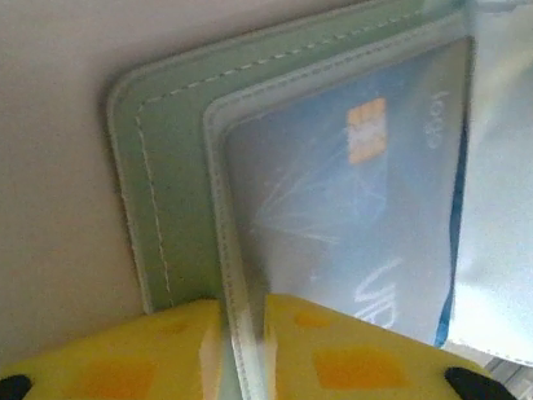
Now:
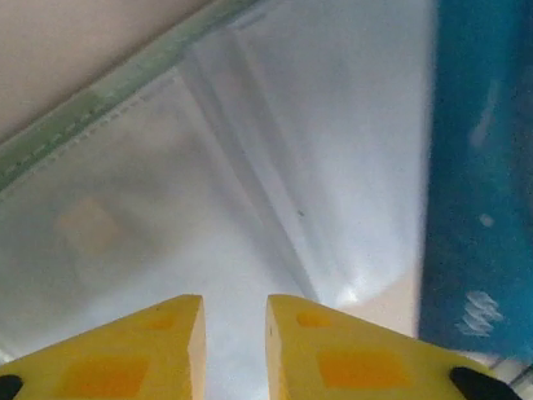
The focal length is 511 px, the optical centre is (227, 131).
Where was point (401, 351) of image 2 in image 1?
on the gripper
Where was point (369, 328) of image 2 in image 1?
on the gripper
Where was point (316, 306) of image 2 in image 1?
on the gripper
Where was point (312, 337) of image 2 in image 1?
on the gripper
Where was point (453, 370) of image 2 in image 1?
on the gripper
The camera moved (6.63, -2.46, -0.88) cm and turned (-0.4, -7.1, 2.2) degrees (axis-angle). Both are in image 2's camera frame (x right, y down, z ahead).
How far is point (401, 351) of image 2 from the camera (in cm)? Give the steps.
Match in image 1: it moves with the camera, so can't triangulate
Depth ≈ 6.8 cm
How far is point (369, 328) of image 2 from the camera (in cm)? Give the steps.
Match in image 1: it moves with the camera, so can't triangulate
Depth ≈ 7.5 cm
